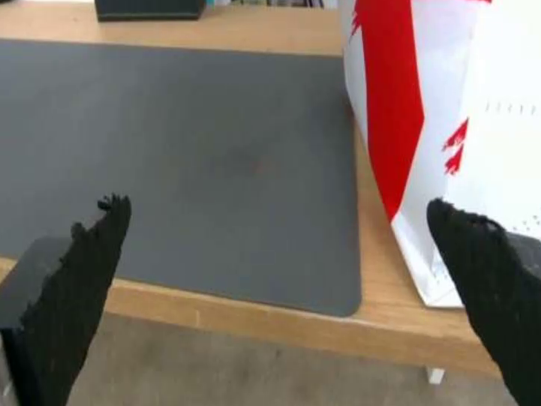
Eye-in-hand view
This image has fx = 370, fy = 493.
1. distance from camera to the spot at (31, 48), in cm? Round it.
It's 59 cm away.
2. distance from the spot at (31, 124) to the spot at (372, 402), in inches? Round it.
It comes to 39 in.
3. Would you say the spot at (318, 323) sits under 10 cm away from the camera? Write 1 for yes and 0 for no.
0
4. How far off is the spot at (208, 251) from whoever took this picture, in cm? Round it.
I'd estimate 28 cm.
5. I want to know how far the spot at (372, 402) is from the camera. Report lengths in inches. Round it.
Around 41 in.
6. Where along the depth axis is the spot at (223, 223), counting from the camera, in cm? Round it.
Approximately 30 cm.
